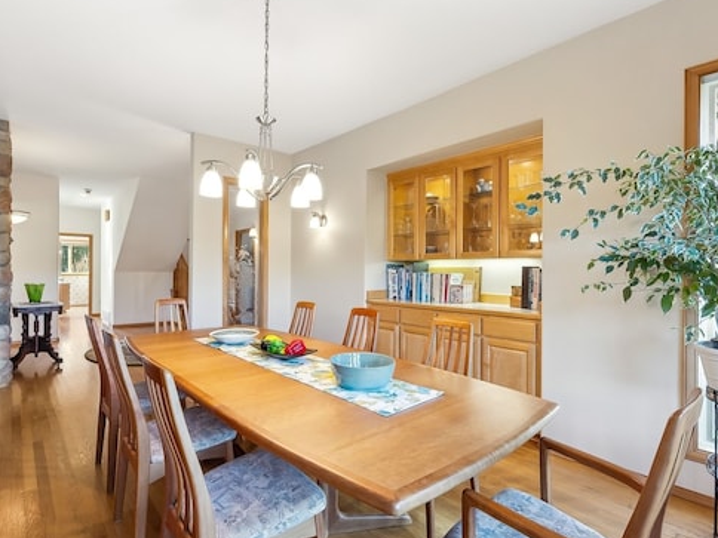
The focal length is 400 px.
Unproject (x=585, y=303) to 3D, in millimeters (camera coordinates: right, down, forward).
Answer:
(1368, 208, 2549)

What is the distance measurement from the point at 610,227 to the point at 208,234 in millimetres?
3492

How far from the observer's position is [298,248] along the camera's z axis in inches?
186

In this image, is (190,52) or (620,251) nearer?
(620,251)

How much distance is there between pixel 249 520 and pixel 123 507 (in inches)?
47.7

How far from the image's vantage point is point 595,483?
7.76 feet

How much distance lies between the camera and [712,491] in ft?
7.11

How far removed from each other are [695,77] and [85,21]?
3345 mm

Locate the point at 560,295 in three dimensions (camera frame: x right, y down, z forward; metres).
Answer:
(1.27, 0.17, 2.66)

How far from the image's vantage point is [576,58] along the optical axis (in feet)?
8.58

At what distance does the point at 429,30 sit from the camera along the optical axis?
2.45 m

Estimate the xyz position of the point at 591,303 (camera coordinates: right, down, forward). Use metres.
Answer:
(1.39, 0.21, 2.53)

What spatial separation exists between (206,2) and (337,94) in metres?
1.34

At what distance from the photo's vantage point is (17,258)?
550 cm

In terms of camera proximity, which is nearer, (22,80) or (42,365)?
(22,80)

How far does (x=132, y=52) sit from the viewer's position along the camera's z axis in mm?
2550

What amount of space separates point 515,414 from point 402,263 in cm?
290

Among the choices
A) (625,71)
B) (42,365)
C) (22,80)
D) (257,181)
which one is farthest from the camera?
(42,365)

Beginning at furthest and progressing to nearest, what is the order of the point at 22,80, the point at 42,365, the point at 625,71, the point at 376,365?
the point at 42,365 > the point at 22,80 > the point at 625,71 > the point at 376,365

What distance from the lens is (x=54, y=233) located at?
5695mm

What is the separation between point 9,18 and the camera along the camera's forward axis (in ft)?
7.04

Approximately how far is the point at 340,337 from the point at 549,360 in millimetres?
2039

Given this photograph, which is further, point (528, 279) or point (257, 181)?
point (528, 279)
